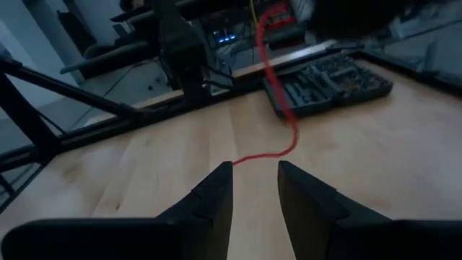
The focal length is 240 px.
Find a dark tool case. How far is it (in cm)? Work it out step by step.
Location: (325, 82)
Endpoints: (285, 94), (372, 72)
Span in pixels = sqrt((372 - 285)^2 + (94 - 72)^2) = 90 px
Real span ≈ 14.7 cm
Distance = focal length * real span / span in pixels = 240 * 14.7 / 90 = 39.2 cm
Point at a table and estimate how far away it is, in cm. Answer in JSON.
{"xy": [254, 180], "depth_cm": 28.7}
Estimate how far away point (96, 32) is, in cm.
432.0
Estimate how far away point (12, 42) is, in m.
3.675
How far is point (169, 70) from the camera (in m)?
0.467
